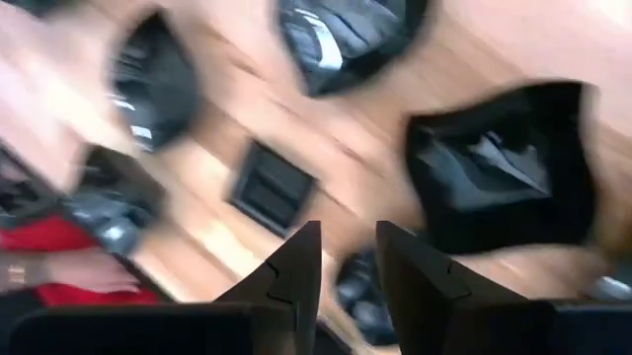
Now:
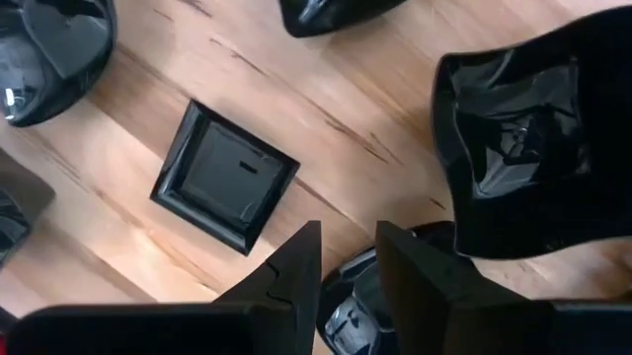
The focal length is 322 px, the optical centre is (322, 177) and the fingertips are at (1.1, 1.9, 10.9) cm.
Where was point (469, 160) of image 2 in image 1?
[440, 186]
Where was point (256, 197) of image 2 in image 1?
[291, 202]
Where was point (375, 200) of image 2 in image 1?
[378, 205]
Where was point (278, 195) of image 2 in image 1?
[304, 201]
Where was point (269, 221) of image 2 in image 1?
[300, 218]
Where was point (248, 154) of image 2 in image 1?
[286, 173]
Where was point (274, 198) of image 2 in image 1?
[301, 203]
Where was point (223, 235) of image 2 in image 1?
[272, 226]
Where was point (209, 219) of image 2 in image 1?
[262, 215]
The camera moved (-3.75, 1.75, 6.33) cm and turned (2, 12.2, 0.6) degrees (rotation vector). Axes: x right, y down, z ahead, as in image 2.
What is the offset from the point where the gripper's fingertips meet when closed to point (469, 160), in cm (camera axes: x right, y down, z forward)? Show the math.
Same point in image 1: (440, 186)
Lens distortion: small
Without the rotation = (440, 186) rotated by (-2, -12.2, -0.6) degrees = (367, 196)
Shift in x = 367 - 469 = -102 px
Pixels from centre = 367 - 322 = 45 px
Depth = (focal length · move right - pixels from centre · move ahead) / shift = (322 · (-3.75) - 45 · 6.33) / (-102) = (-1207.5 - 284.85) / (-102) = -1492.35 / (-102) = 14.6 cm
Right of the camera = (x - centre x) · depth / focal length = (469 - 322) · 14.6 / 322 = 6.7 cm
Down from the camera = (y - centre y) · depth / focal length = (160 - 177) · 14.6 / 322 = -0.8 cm
Offset = (right, down, depth) - fingertips = (6.7, -0.8, 14.6) - (1.1, 1.9, 10.9) = (5.6, -2.7, 3.7) cm
Between the fingers? no
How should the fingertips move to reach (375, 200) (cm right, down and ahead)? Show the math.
Same point in image 1: (378, 205)
Lens distortion: small
Without the rotation = (378, 205) rotated by (-2, -12.2, -0.6) degrees = (309, 216)
Shift in x = 309 - 375 = -66 px
Pixels from centre = 309 - 322 = -13 px
Depth = (focal length · move right - pixels from centre · move ahead) / shift = (322 · (-3.75) - (-13) · 6.33) / (-66) = (-1207.5 - (-82.29)) / (-66) = -1125.21 / (-66) = 17.0 cm
Right of the camera = (x - centre x) · depth / focal length = (375 - 322) · 17.0 / 322 = 2.8 cm
Down from the camera = (y - centre y) · depth / focal length = (200 - 177) · 17.0 / 322 = 1.2 cm
Offset = (right, down, depth) - fingertips = (2.8, 1.2, 17.0) - (1.1, 1.9, 10.9) = (1.7, -0.7, 6.1) cm
Between the fingers? no
